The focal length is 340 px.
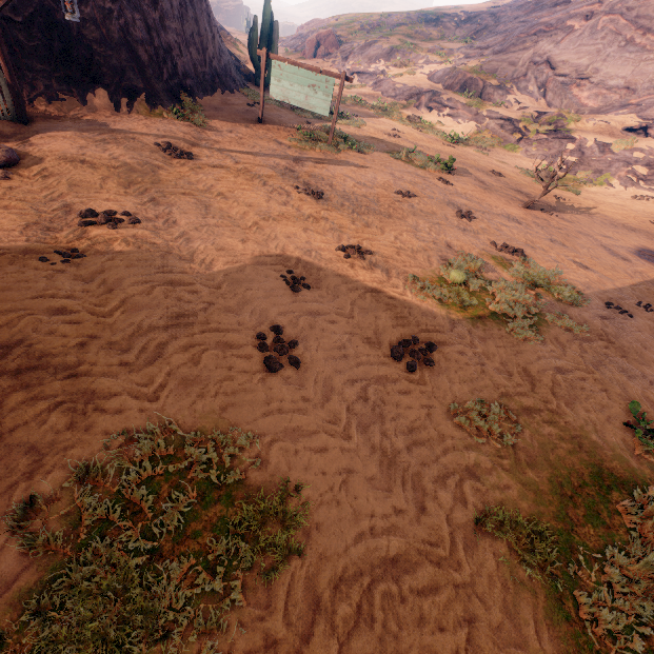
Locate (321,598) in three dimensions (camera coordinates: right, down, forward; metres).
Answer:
(-0.04, 1.99, 2.48)

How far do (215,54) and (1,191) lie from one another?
543 inches

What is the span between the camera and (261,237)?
623cm

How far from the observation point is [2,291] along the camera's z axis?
396 centimetres

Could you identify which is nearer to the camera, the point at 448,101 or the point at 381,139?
the point at 381,139

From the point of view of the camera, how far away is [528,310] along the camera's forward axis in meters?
6.32

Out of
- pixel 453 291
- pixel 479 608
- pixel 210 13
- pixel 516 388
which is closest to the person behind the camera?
pixel 479 608

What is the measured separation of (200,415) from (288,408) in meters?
0.87

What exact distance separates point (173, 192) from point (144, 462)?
5.88m

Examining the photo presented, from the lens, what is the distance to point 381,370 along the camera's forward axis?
4.33 m

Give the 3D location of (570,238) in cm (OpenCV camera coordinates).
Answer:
(745, -272, 1037)

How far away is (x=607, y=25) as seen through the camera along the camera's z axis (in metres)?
22.9

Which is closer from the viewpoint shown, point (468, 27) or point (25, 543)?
point (25, 543)

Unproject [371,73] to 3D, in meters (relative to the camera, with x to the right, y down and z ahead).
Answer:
(4.03, -23.28, 30.73)

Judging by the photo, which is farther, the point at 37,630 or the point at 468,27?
the point at 468,27

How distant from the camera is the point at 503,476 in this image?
3.61 m

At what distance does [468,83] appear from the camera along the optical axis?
81.6 ft

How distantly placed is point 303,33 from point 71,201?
5032 cm

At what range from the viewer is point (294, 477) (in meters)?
3.06

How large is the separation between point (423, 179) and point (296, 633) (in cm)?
1263

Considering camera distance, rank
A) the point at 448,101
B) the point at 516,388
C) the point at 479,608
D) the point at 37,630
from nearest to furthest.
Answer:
the point at 37,630 → the point at 479,608 → the point at 516,388 → the point at 448,101

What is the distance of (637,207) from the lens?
14056mm

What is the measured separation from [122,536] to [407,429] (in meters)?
2.76
